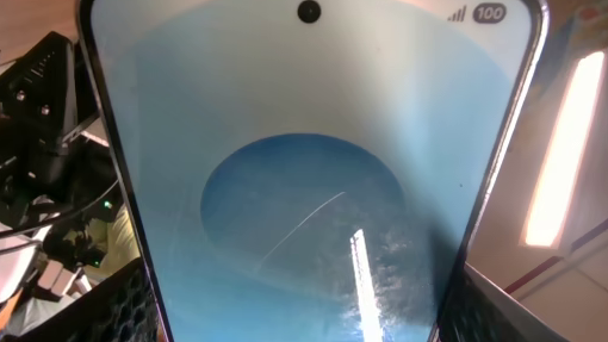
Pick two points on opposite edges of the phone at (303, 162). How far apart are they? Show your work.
Real size ≈ 7.4 cm
Edges: (115, 159), (498, 167)
Size in pixels = √((498 − 115)² + (167 − 159)²) = 383 px
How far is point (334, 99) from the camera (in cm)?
6.8
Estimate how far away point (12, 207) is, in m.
0.414
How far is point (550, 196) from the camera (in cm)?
147.3
